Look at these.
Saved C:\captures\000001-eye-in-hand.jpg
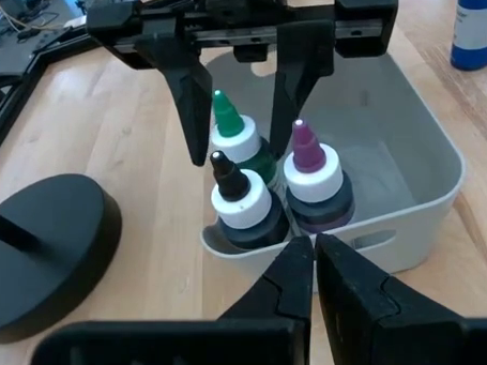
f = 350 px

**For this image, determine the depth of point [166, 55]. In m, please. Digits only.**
0.200

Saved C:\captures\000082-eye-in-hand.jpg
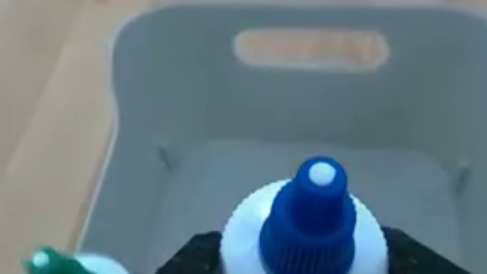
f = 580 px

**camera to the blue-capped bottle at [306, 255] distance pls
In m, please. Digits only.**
0.080

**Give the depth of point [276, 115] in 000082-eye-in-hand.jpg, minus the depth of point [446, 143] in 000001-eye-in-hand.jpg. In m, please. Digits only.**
0.082

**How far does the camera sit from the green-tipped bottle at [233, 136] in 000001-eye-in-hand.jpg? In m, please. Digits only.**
0.189

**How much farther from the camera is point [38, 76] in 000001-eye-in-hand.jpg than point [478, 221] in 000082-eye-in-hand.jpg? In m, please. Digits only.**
0.379

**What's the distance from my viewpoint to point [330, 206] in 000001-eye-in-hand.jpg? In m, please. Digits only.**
0.164

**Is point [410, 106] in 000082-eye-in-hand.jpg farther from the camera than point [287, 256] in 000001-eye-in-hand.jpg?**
yes

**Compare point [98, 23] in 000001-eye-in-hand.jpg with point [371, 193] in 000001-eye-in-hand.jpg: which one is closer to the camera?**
point [98, 23] in 000001-eye-in-hand.jpg

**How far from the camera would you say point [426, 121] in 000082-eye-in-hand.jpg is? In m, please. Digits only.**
0.232

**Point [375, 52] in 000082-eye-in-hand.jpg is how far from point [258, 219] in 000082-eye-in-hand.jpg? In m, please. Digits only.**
0.215

